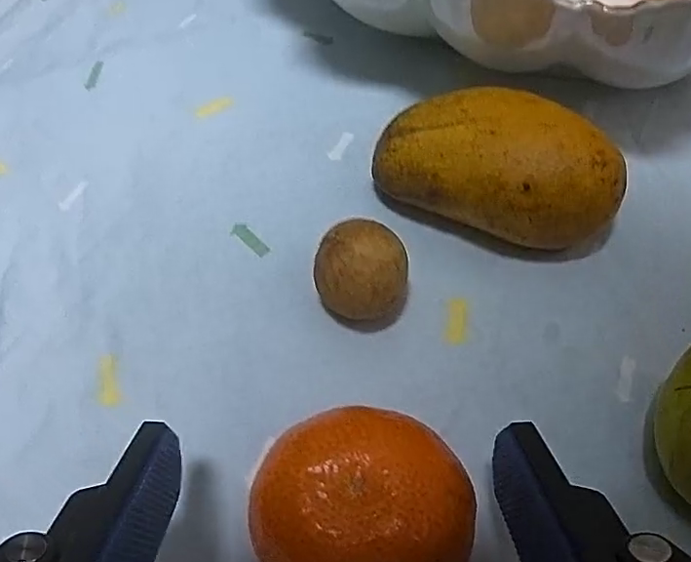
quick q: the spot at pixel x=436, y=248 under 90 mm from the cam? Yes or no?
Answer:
No.
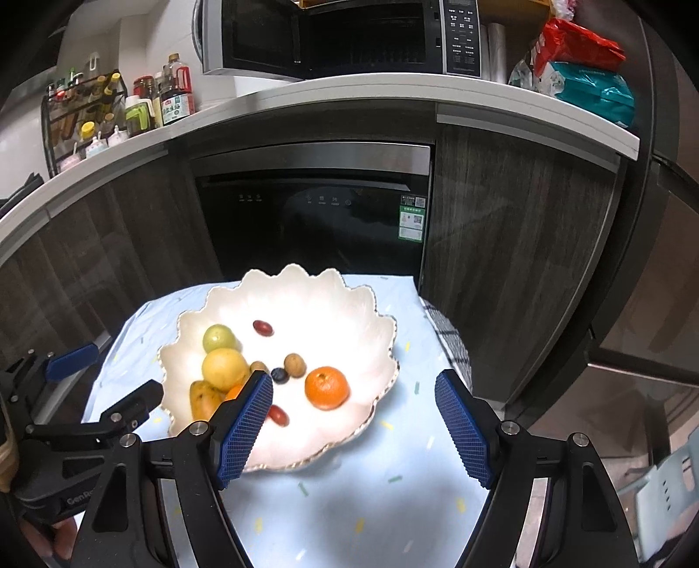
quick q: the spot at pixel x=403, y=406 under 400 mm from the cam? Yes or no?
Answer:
Yes.
